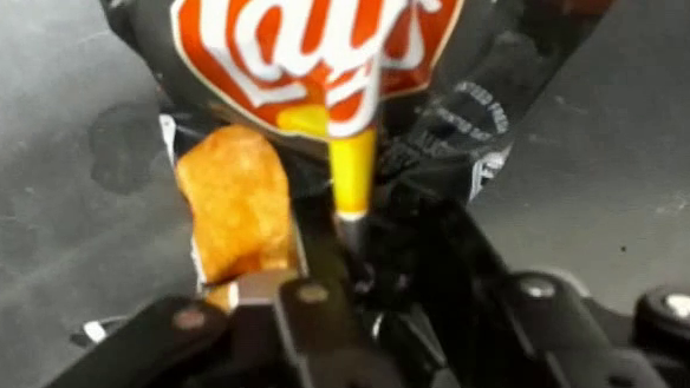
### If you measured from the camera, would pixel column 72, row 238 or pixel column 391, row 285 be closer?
Pixel column 391, row 285.

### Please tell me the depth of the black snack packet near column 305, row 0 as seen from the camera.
13.2 cm.

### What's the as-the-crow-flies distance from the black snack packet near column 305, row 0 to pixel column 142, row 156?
10.1 cm.

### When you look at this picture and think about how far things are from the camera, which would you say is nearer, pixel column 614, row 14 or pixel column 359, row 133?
Pixel column 359, row 133.

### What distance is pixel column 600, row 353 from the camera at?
10.5 cm.

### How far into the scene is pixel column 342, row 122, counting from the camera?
13.9 cm.

